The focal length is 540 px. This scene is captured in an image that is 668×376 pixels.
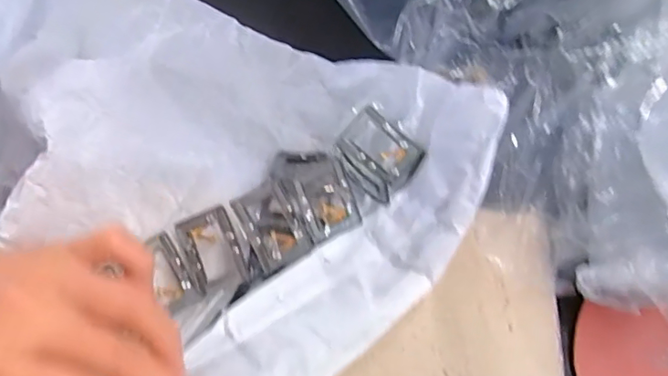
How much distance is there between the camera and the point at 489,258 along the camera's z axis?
0.298 m

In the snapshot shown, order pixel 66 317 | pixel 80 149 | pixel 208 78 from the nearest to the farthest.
pixel 66 317 → pixel 80 149 → pixel 208 78

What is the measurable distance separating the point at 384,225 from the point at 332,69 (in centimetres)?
12.7

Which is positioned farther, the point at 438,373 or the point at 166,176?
the point at 166,176

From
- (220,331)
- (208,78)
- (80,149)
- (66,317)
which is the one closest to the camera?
(66,317)

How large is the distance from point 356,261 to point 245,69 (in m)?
0.163

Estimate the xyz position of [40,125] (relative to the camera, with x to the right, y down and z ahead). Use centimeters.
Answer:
(-16.6, -3.5, 30.5)

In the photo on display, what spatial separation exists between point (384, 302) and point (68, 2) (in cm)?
32.7

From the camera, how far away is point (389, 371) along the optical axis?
269mm

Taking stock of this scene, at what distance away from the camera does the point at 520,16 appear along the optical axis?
0.336 metres

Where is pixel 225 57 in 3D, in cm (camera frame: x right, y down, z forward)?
(-7.4, -8.9, 36.9)

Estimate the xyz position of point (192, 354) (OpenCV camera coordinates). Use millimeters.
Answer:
(-67, 78, 252)

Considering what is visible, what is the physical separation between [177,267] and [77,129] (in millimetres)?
98

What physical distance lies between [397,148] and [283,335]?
0.126 meters

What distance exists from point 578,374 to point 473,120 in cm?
15.6

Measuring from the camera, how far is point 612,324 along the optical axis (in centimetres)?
30.1

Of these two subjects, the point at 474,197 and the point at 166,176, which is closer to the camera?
the point at 474,197

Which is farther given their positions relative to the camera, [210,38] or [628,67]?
[210,38]

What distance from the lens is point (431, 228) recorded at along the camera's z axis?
28.0 centimetres

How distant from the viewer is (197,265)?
28.3 centimetres

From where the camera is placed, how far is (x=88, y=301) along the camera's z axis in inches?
8.49

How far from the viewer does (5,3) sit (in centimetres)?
40.1

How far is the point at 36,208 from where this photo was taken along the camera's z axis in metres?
0.279
